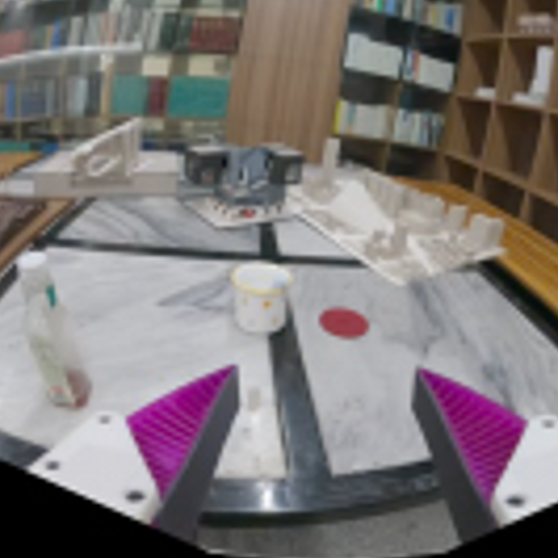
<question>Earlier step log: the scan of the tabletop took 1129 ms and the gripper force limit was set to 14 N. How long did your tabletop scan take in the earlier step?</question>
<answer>1129 ms</answer>
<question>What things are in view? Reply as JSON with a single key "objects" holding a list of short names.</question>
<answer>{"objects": ["marbled table", "white cup", "bottle with white cap", "red disc", "pale architectural-looking models", "bookshelves", "books", "gripper fingers"]}</answer>
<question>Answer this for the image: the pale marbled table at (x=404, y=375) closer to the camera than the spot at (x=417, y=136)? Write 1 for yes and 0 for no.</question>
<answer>1</answer>
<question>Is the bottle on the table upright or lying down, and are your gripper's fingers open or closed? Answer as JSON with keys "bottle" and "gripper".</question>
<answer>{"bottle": "upright", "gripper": "open"}</answer>
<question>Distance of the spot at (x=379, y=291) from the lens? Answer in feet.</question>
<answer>Around 2.6 feet.</answer>
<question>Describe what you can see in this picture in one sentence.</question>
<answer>A gripper with purple ridged fingers is over a marbled table holding a white cup, a bottle, a red disc and some pale architectural-looking models, with bookshelves in the background.</answer>
